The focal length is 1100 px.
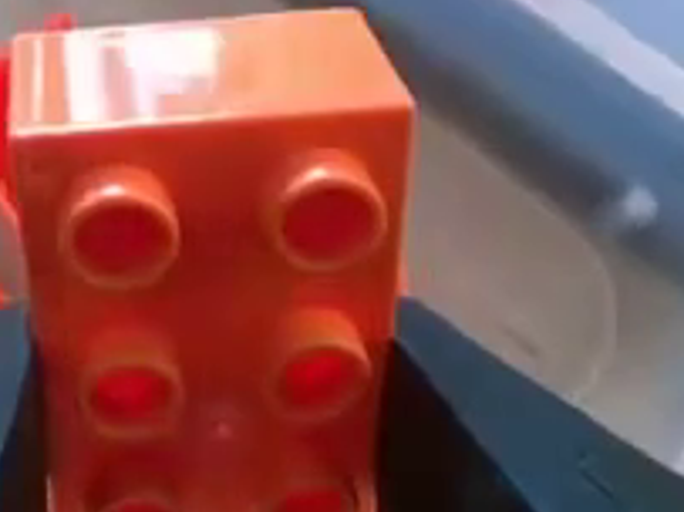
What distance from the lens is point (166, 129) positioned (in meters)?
0.084

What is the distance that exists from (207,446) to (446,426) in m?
0.025

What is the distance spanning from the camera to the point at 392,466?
0.310 feet

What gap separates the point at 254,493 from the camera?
0.104 metres

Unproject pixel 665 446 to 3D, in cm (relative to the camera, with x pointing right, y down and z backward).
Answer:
(5.9, 3.6, -23.2)

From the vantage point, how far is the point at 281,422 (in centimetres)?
10.0

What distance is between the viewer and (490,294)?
0.234 metres

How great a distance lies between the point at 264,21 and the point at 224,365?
31mm

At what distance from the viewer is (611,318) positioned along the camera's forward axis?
0.238 m

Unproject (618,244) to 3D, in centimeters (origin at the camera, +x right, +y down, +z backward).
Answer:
(5.4, -0.3, -24.3)

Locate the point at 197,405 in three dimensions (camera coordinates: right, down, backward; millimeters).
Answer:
(-13, 13, -98)

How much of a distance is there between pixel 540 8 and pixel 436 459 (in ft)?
0.598

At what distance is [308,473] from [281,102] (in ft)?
0.117

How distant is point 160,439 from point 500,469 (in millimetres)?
35

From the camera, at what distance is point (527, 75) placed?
247 mm

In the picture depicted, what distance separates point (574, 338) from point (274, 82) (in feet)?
0.512

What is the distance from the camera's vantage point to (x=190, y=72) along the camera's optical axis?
0.300 ft

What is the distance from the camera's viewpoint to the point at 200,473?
0.102 m
